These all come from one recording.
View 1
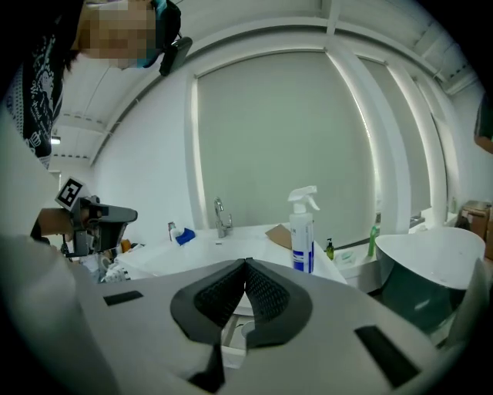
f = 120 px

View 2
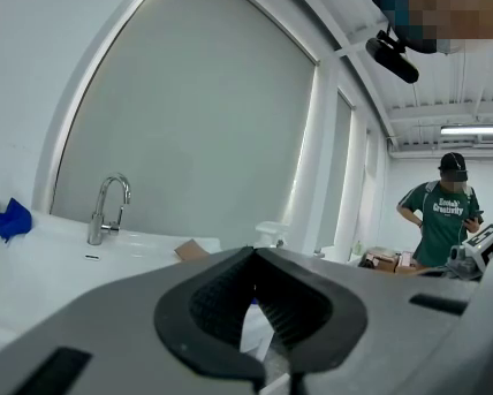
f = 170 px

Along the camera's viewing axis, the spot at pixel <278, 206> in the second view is 1409 millimetres out.
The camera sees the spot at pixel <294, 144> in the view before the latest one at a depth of 807 millimetres.
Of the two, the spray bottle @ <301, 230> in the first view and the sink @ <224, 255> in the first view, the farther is the sink.
